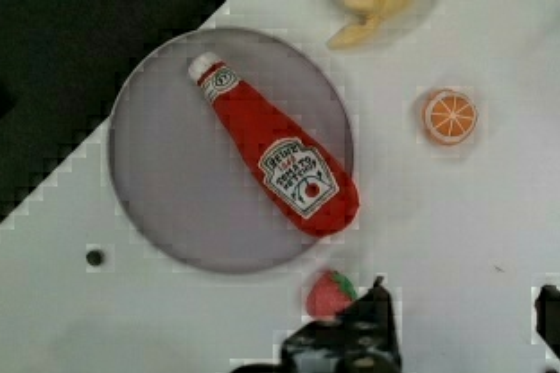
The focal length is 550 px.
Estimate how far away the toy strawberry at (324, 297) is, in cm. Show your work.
Physical size ≈ 5.2 cm
Endpoints: (309, 314), (345, 277)
Size in pixels = √((345 - 309)² + (314 - 277)²) = 52 px
Depth = focal length · physical size / size in pixels = 550 · 5.2 / 52 = 55.0 cm
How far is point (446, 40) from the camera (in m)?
0.556
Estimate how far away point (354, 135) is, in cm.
54.8
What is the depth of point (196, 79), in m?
0.527
